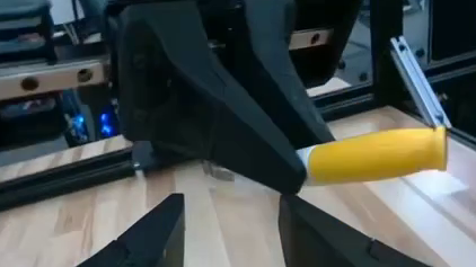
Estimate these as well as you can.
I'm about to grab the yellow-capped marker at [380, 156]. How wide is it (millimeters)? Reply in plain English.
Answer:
The span of the yellow-capped marker at [380, 156] from edge to edge is 11 mm.
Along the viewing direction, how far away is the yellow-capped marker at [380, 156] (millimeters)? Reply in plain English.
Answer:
The distance between the lens and the yellow-capped marker at [380, 156] is 86 mm.
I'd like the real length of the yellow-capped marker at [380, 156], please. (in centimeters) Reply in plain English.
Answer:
Measured end to end, the yellow-capped marker at [380, 156] is approximately 3.5 cm.
